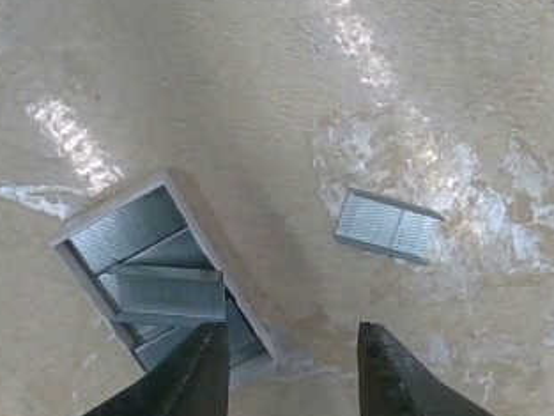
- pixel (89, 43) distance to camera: 158 millimeters.
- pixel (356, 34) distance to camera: 163 millimeters.
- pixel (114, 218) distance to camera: 165 millimeters.
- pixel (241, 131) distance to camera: 166 millimeters.
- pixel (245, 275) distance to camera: 176 millimeters.
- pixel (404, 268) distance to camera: 180 millimeters.
